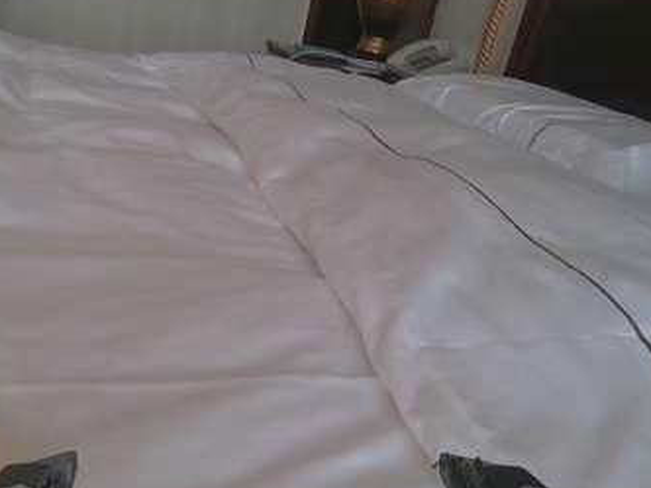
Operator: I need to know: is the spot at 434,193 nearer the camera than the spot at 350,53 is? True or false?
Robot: True
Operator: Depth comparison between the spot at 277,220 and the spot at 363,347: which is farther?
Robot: spot at 277,220
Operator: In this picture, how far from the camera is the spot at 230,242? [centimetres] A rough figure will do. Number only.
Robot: 69
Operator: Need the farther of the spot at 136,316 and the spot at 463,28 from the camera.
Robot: spot at 463,28
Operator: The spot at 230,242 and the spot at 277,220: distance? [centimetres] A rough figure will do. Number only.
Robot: 10
